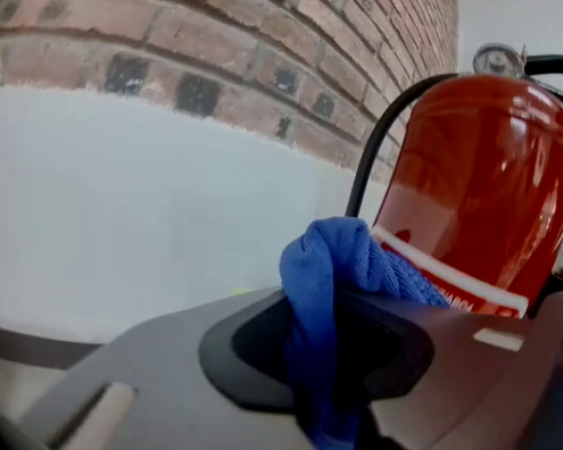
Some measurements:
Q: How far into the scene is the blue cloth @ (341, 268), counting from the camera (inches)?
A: 3.5 in
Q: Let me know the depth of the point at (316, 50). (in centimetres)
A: 16.2 cm
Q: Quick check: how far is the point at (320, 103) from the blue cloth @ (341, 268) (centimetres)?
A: 23.3 cm
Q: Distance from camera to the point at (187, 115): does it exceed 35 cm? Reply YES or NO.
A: NO
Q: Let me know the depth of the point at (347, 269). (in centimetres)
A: 8.8 cm
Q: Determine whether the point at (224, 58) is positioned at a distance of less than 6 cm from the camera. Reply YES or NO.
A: NO
